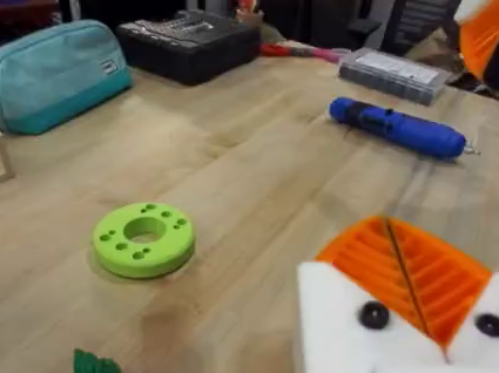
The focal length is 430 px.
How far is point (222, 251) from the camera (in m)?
0.410
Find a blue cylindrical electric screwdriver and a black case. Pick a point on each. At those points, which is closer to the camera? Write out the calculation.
Blue cylindrical electric screwdriver: pixel (417, 134), depth ≈ 60.2 cm
Black case: pixel (189, 47), depth ≈ 68.4 cm
Depths: 60.2 < 68.4
Closer to the camera: blue cylindrical electric screwdriver
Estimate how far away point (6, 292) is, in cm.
34.0
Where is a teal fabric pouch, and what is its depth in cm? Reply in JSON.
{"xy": [48, 75], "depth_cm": 53.7}
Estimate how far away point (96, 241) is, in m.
0.371
